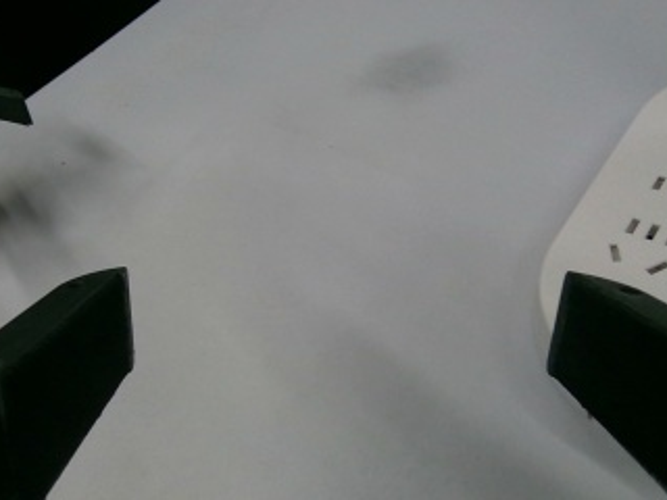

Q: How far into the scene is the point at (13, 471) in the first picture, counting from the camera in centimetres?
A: 5.6 cm
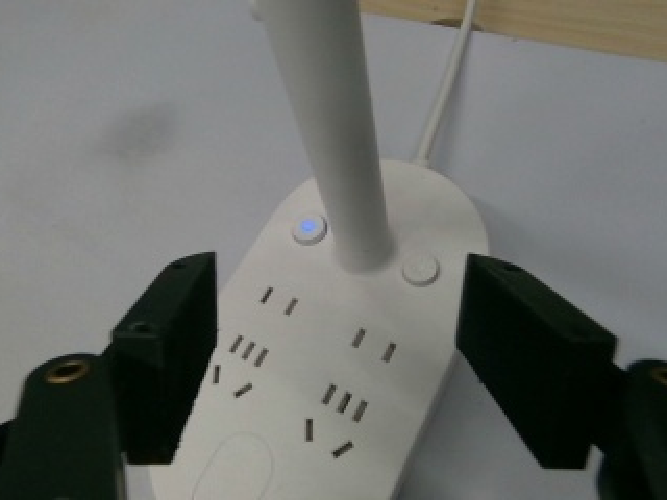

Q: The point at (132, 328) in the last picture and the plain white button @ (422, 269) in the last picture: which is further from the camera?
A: The plain white button @ (422, 269) in the last picture
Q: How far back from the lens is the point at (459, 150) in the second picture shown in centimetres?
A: 24.6 cm
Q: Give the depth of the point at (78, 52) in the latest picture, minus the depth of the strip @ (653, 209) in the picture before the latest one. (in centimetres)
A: 19.2 cm
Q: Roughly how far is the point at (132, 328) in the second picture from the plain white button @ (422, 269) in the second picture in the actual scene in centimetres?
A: 13.1 cm
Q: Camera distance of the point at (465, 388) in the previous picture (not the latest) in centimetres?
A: 19.1 cm
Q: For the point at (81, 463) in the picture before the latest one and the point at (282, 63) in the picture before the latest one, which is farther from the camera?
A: The point at (282, 63) in the picture before the latest one
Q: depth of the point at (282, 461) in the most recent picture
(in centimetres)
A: 15.5 cm
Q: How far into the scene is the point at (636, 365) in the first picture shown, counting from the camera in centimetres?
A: 7.8 cm
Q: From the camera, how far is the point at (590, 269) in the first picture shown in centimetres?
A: 17.5 cm
